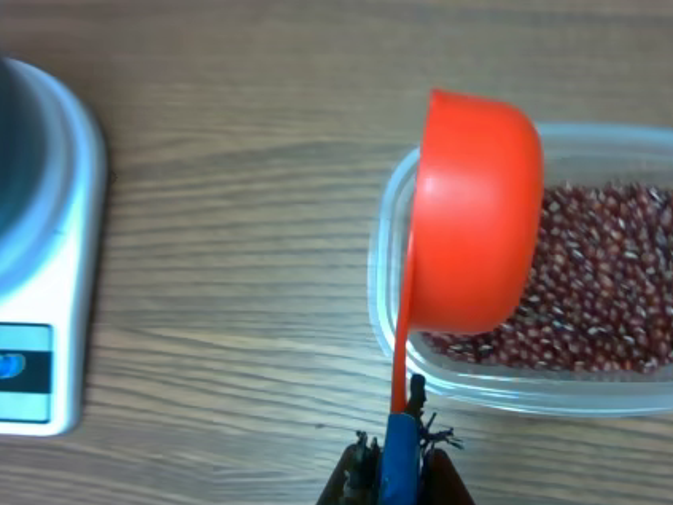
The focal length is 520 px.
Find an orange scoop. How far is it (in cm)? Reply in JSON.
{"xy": [478, 190], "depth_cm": 11.3}
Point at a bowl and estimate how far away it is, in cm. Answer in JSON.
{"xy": [599, 153], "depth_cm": 22.4}
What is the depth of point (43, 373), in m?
0.29
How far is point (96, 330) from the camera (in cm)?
30.6
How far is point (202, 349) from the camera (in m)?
0.30
